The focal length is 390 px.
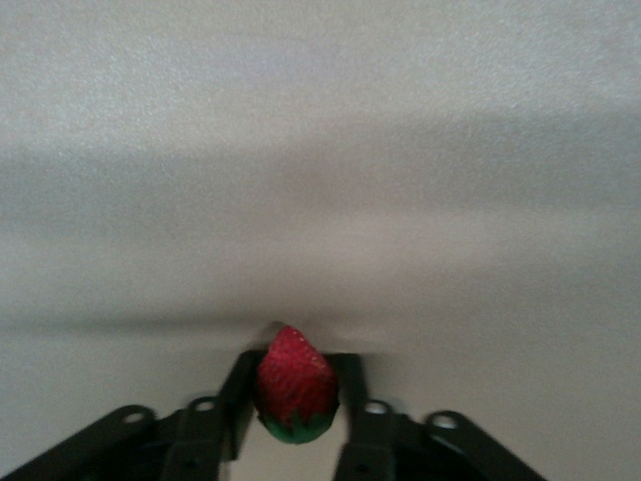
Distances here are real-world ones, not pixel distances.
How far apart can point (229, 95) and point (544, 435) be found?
18.0 centimetres

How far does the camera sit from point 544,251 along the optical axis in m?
0.137

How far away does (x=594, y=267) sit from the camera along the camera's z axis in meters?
0.138

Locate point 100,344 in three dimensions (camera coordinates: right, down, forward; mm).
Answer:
(-89, 40, 153)

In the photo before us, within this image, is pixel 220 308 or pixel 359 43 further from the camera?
pixel 220 308

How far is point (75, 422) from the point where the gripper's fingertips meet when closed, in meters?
0.097

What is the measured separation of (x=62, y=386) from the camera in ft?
0.524

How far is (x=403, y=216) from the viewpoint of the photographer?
0.135 metres

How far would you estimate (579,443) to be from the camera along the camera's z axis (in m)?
0.161

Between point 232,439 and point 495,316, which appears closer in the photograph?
point 232,439

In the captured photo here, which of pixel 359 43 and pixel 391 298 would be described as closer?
pixel 359 43

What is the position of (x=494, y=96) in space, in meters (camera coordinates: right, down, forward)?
(0.054, -0.047, 0.123)

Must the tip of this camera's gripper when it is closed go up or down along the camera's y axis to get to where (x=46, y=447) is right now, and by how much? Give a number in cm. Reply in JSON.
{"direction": "down", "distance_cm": 2.6}

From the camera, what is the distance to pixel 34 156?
13.3 cm

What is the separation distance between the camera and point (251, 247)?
140mm

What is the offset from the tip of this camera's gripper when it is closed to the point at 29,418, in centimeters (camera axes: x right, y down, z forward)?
(-11.6, 1.2, 0.1)

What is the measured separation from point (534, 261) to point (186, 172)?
12.6 cm

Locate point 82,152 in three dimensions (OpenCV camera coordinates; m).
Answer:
(-0.082, -0.031, 0.132)

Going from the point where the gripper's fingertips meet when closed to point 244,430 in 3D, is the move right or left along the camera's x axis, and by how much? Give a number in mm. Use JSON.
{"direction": "left", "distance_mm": 18}

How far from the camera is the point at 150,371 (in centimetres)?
15.6

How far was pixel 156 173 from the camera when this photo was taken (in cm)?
13.3

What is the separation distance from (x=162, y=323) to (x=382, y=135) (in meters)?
0.107

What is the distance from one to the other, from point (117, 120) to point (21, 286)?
0.250 ft

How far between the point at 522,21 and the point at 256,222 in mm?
105

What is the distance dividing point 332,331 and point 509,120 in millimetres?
96
